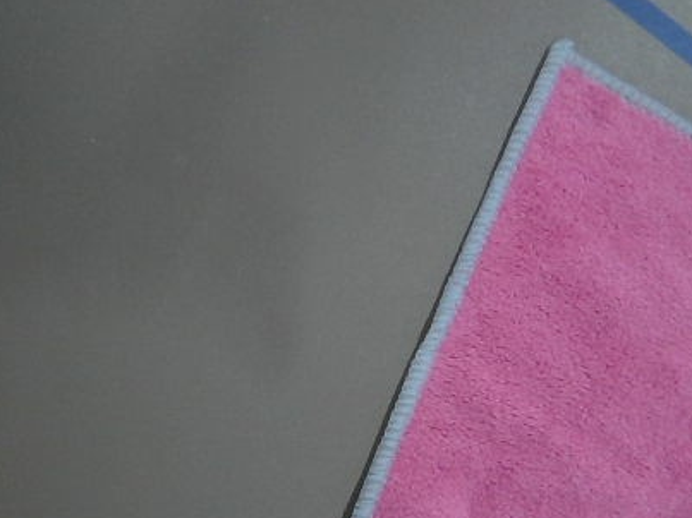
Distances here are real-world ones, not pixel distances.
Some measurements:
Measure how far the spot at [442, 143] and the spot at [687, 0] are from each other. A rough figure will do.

Around 114 mm.

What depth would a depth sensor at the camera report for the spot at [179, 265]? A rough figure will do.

Around 247 mm.

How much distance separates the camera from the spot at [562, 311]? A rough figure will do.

Around 283 mm.

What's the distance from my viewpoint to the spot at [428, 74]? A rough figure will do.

Around 277 mm.

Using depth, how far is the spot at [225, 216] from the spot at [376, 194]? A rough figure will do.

Around 52 mm.

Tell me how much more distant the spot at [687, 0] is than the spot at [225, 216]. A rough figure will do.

Around 56 mm.

